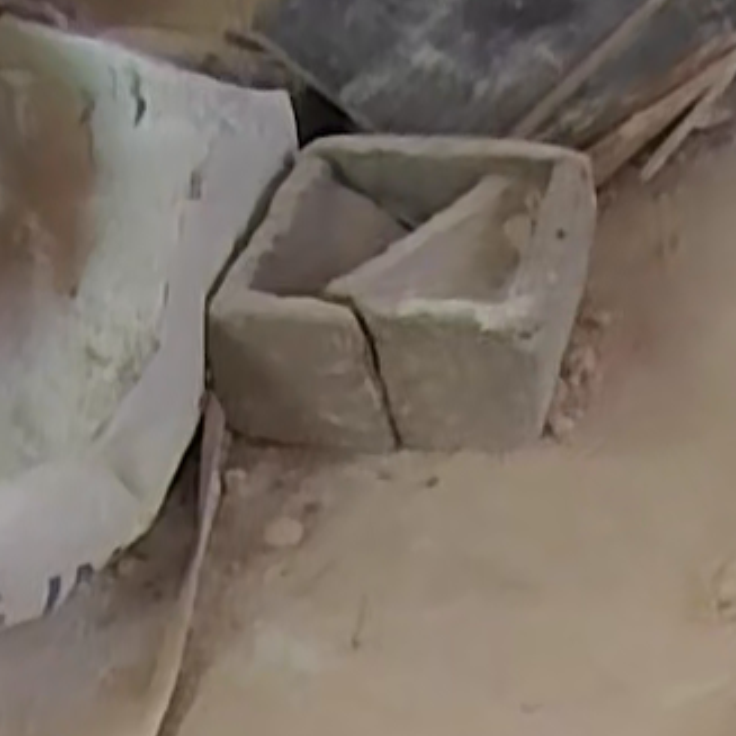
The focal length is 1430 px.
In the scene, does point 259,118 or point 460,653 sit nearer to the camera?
point 460,653

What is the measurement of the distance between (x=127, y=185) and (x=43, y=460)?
196mm

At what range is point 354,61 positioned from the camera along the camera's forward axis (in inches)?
38.96

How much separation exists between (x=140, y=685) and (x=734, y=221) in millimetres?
552

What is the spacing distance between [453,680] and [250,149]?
1.198ft

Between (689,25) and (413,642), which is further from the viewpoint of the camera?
(689,25)

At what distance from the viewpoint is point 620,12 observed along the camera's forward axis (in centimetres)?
100.5

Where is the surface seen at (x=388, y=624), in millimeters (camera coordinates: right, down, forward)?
(11, 138, 757)

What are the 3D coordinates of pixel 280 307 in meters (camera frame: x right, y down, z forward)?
(-0.048, -0.033, 0.794)

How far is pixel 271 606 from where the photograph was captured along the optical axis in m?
0.764

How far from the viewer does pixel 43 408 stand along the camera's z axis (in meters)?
0.747

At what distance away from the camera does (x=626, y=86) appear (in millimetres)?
984

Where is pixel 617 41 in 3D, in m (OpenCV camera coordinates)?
(0.175, -0.227, 1.016)

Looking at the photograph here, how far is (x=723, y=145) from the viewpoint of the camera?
1.074 m

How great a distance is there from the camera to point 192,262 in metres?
0.813

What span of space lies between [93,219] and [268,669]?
11.45 inches

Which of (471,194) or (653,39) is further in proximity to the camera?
(653,39)

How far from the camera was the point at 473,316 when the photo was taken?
0.779m

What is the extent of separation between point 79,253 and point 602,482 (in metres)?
0.338

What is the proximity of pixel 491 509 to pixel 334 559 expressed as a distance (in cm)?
9.5

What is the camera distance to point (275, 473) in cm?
84.5

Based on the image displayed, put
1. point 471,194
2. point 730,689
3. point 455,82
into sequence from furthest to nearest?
point 455,82, point 471,194, point 730,689

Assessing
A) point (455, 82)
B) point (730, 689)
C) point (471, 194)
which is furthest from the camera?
point (455, 82)
